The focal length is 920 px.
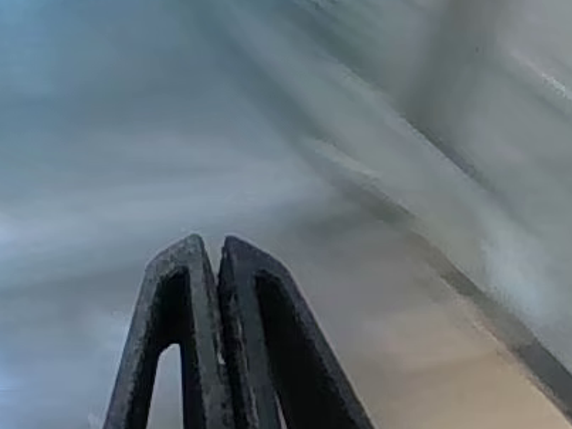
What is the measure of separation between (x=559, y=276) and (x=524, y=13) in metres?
0.151

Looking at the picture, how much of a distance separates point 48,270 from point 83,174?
71 mm

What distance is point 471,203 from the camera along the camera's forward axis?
24.52 inches

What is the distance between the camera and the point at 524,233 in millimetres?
584

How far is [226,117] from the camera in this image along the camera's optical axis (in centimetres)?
64.5

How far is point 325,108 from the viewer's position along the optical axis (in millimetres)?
677

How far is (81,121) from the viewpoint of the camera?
582 mm

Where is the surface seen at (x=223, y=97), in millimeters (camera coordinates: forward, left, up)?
(638, 46, 79)

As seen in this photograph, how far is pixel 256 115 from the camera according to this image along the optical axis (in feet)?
2.155

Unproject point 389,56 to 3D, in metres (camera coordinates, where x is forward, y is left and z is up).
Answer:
(0.669, -0.067, 0.108)

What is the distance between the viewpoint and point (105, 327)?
1.935ft

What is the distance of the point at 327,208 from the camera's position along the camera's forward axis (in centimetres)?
69.0

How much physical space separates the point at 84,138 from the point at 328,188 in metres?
0.192

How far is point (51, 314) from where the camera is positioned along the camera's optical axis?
58.6 centimetres

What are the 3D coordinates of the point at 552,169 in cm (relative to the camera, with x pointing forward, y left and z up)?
(55.6, -14.6, 2.4)
